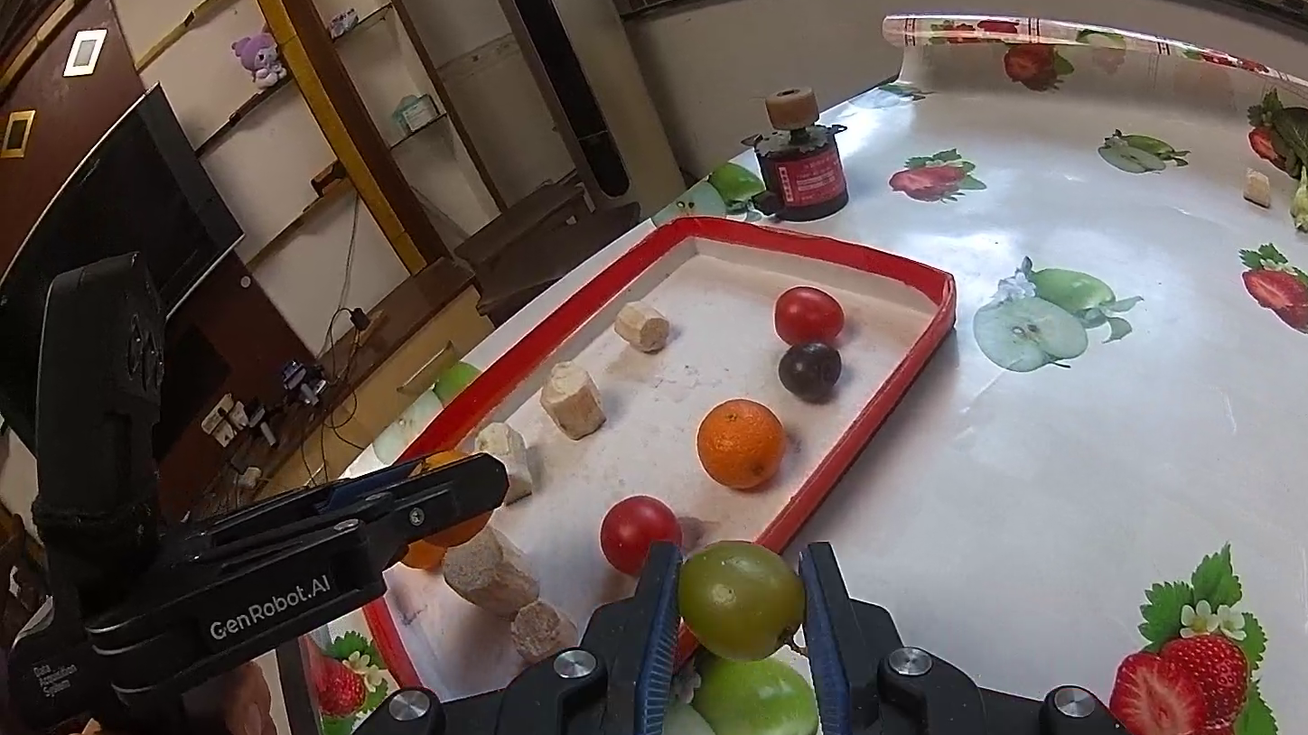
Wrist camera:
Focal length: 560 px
Going from the top of the image toward the bottom, which do you get to later: the small orange seen at 739,439 or the red label seen at 814,178?

the small orange

Suppose someone stood far beyond both objects, looking straight back toward the camera. Which would be farther from them, the small orange seen at 739,439 or the red label seen at 814,178?

the small orange

Would the smooth red tomato seen at 639,520 have a bigger row number than the red label seen at 814,178 in an image array where row 0 is the top?

yes

